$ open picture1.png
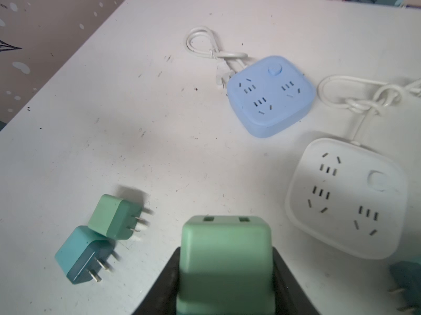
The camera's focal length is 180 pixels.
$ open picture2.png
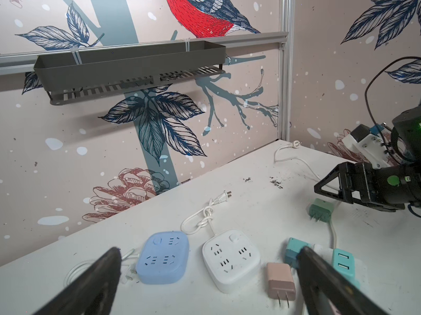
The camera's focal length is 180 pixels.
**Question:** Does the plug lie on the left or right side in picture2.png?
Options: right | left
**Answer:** right

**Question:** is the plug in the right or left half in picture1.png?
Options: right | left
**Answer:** left

